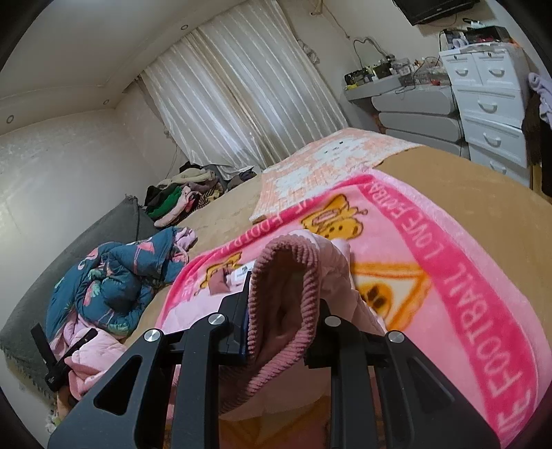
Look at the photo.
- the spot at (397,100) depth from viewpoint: 4.4 feet
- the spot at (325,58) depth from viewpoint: 6.8 feet
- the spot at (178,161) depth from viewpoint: 8.9 feet
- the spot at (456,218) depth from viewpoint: 1.1 feet
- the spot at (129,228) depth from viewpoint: 5.8 feet
